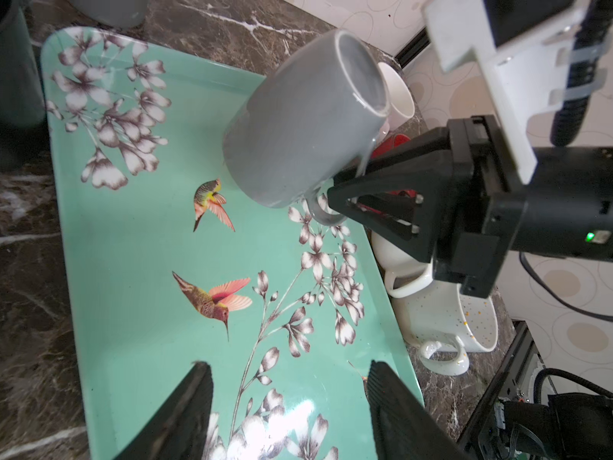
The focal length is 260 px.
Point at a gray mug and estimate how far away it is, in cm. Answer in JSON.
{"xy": [296, 123], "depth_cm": 15.5}
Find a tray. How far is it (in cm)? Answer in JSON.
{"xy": [125, 258], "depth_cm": 19.4}
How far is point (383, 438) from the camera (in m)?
0.08
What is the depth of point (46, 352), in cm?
15.8
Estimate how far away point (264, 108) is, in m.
0.17
